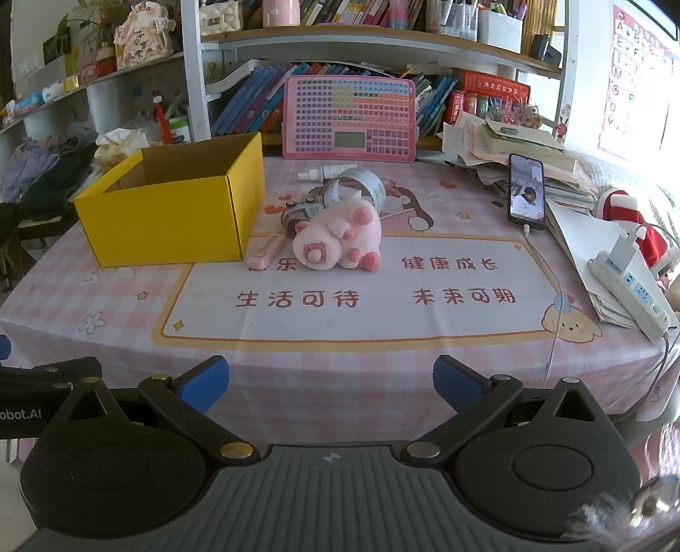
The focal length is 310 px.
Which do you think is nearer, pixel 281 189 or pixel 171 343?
pixel 171 343

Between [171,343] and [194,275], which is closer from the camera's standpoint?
[171,343]

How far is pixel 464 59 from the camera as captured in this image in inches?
28.82

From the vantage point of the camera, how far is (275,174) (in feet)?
2.100

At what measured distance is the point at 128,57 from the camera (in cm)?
53.1

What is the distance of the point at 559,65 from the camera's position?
20.04 inches

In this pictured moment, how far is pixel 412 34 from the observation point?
54.6 centimetres

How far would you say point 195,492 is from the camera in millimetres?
42

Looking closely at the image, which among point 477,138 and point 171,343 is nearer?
point 171,343

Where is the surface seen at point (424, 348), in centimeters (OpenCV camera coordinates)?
(9.4, 6.4, 29.7)

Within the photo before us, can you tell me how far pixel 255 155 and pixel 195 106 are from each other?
366 millimetres

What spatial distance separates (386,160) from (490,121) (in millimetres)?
280

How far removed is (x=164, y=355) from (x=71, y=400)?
9.74 inches

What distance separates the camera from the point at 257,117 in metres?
0.752

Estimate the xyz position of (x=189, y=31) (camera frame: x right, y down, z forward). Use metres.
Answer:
(-0.327, -0.593, 0.517)

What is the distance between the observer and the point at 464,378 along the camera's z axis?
4.02 inches

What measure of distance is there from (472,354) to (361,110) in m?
0.619

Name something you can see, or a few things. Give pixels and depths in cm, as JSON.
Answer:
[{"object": "pink plush pig", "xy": [335, 242], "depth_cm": 35.9}, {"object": "phone", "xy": [526, 191], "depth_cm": 48.3}, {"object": "yellow box", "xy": [170, 221], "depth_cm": 35.5}]
